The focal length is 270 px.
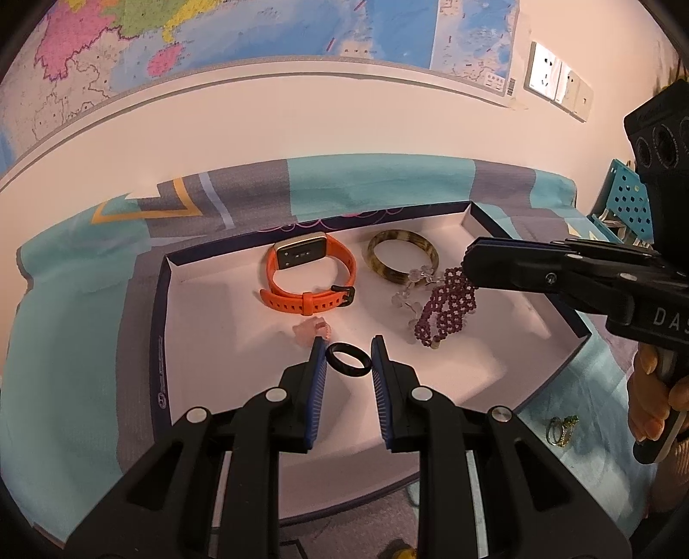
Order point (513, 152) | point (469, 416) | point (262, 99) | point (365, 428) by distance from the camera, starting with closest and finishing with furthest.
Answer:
point (469, 416) → point (365, 428) → point (262, 99) → point (513, 152)

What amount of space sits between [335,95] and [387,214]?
0.454ft

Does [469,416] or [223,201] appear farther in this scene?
[223,201]

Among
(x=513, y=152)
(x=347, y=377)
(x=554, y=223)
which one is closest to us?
(x=347, y=377)

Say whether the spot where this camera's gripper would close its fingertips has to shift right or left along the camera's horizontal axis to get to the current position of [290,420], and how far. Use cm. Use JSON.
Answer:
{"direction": "left", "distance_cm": 1.7}

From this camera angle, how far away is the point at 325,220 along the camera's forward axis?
0.208m

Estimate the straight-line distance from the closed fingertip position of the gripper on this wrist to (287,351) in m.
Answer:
0.047

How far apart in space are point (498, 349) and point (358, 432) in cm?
11.8

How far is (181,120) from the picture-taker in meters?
0.187

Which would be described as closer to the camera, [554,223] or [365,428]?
[365,428]

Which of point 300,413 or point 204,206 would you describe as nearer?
point 300,413

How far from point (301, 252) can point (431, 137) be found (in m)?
0.229

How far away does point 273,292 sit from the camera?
6.81 inches

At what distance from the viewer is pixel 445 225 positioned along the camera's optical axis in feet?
0.856

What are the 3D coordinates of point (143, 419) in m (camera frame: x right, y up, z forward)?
(-0.128, -0.089, 0.110)

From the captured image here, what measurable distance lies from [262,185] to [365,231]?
118 millimetres

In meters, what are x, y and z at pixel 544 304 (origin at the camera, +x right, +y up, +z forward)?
(0.178, -0.024, 0.188)

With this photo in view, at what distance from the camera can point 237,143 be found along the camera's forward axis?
22.9 cm

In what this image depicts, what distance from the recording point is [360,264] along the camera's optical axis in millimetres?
214

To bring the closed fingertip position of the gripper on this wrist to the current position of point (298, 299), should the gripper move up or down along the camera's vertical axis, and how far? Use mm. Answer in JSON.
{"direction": "up", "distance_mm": 21}

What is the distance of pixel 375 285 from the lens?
0.658ft

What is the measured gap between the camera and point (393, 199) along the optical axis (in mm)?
307

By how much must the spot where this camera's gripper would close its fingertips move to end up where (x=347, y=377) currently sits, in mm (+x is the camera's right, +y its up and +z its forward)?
(1, -25, 20)

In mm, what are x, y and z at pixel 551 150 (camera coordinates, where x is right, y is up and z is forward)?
(393, 244, 350)

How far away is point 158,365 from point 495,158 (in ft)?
1.530

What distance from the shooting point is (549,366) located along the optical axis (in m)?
0.158

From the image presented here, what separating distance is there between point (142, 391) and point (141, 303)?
3.01 inches
